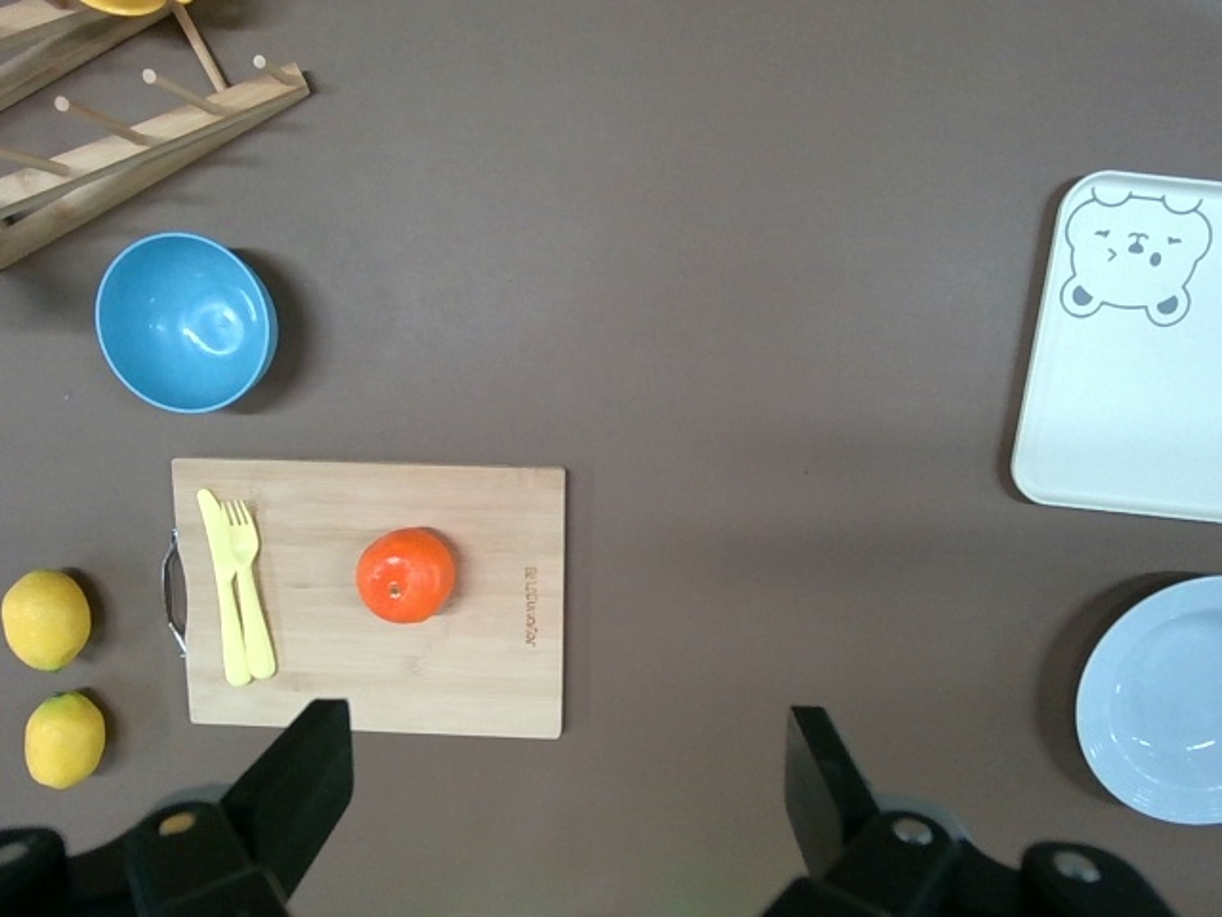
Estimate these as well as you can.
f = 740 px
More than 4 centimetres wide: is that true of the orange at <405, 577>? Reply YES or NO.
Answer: YES
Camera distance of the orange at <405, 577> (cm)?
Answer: 56.9 centimetres
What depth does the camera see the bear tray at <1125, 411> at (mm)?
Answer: 600 millimetres
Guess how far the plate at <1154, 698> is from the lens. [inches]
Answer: 25.1 inches
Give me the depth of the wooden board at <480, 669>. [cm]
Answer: 64.1 centimetres
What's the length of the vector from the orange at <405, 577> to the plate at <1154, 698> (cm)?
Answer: 64.3 centimetres
